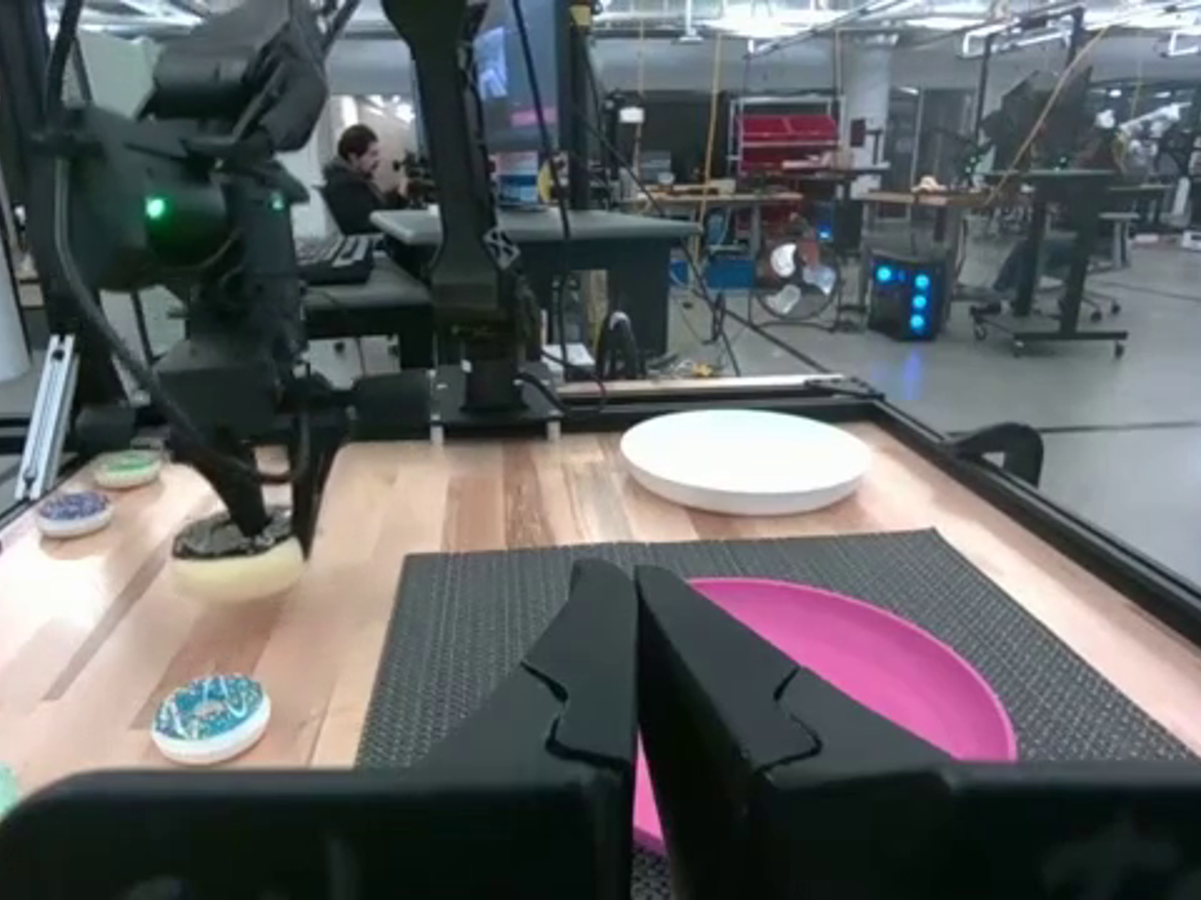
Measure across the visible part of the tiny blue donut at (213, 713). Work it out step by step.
Real size ≈ 4.6 cm
Edges: (156, 720), (266, 720)
Size in pixels = 266 − 156 = 110 px
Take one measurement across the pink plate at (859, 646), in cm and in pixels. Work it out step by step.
Real size ≈ 14.5 cm
Edges: (754, 580), (1015, 743)
Size in pixels = √((1015 − 754)² + (743 − 580)²) = 308 px
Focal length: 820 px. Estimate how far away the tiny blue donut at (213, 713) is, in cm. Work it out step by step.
Distance from the camera = focal length × real size ÷ size in pixels = 820 × 4.6 ÷ 110 = 34.3 cm
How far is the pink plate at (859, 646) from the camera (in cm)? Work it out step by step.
Distance from the camera = focal length × real size ÷ size in pixels = 820 × 14.5 ÷ 308 = 38.6 cm
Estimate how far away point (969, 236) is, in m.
3.863
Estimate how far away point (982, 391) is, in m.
3.269
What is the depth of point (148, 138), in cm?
36.2
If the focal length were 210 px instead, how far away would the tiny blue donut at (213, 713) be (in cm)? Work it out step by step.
Distance from the camera = focal length × real size ÷ size in pixels = 210 × 4.6 ÷ 110 = 8.8 cm
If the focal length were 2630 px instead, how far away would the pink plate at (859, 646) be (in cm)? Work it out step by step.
Distance from the camera = focal length × real size ÷ size in pixels = 2630 × 14.5 ÷ 308 = 123.8 cm
